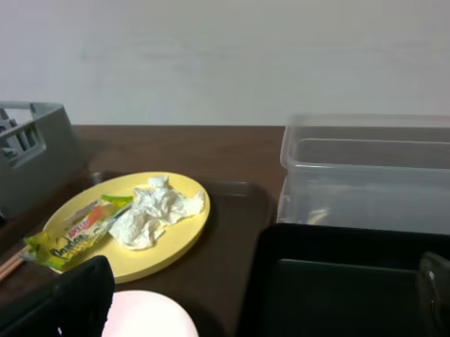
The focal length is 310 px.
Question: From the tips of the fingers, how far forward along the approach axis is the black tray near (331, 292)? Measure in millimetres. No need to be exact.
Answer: 136 mm

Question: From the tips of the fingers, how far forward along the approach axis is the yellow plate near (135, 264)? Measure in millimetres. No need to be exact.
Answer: 168 mm

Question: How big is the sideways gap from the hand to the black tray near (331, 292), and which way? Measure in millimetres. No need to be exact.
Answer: right: 66 mm

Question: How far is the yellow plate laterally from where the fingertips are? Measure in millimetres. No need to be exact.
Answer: left: 125 mm

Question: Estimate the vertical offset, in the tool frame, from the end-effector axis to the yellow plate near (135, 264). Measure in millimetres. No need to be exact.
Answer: down: 143 mm

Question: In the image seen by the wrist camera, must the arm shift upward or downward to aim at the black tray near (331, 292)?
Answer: down

